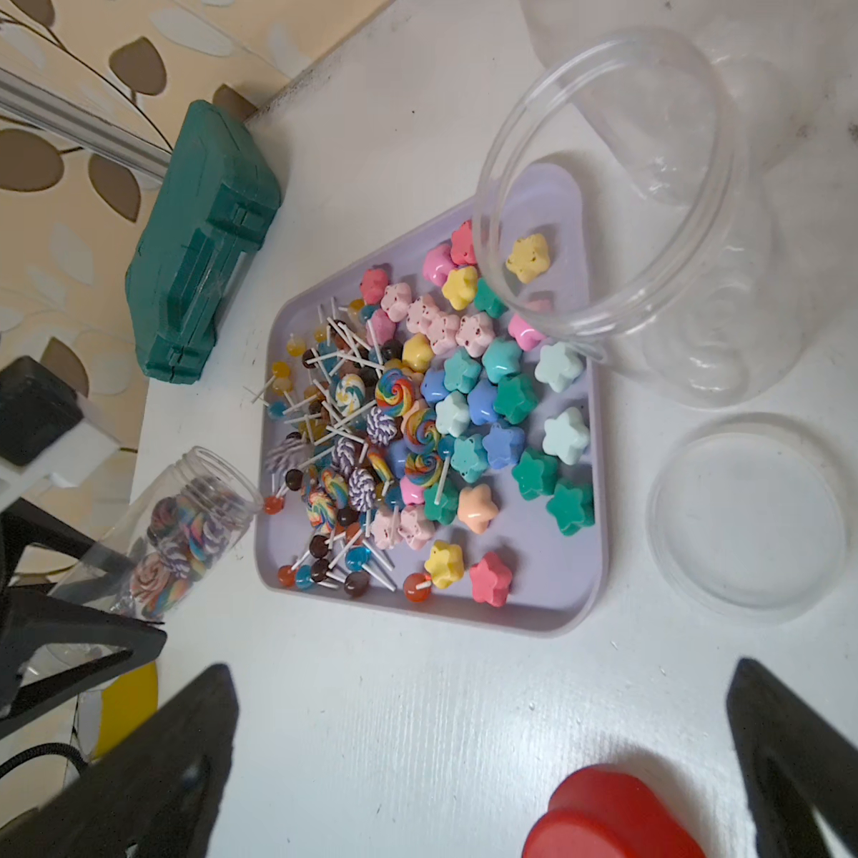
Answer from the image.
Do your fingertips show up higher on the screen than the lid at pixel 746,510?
No.
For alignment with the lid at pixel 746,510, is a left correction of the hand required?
No.
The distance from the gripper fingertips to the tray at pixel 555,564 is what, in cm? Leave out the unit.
14.0
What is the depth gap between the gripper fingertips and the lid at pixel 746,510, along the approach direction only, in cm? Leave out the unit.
8.5
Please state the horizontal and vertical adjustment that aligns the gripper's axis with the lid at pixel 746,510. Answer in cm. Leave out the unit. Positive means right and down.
(10.2, 2.1)
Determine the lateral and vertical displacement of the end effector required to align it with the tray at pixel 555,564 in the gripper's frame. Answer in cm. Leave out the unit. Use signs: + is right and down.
(3.9, 7.1)
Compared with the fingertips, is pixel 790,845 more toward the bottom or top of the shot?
Bottom.
